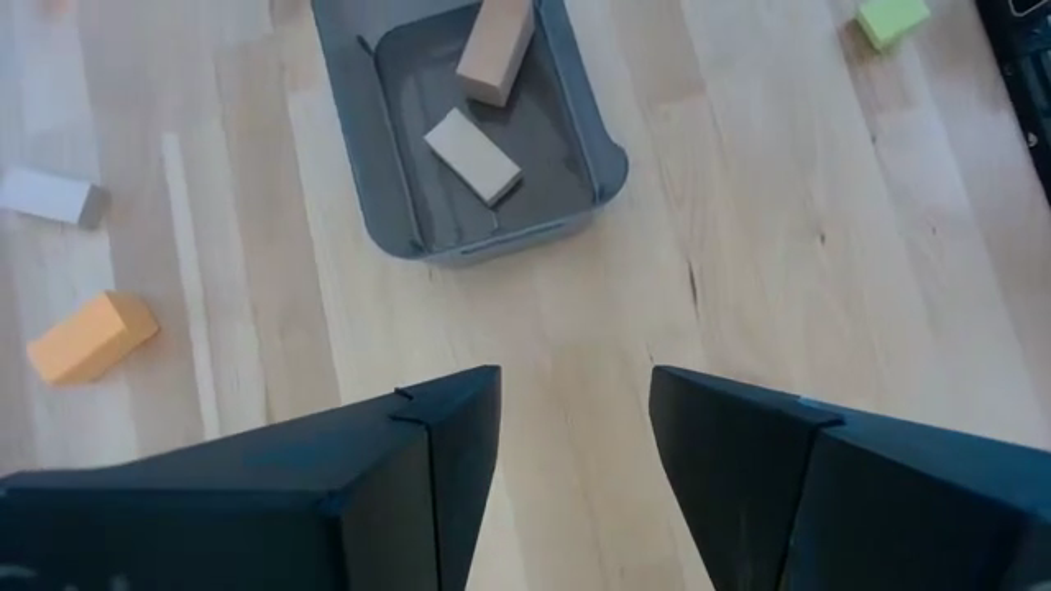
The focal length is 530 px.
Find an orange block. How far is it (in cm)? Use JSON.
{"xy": [82, 347], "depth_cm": 33.4}
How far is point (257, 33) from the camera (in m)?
0.384
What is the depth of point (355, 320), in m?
0.353
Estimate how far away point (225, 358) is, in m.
0.354
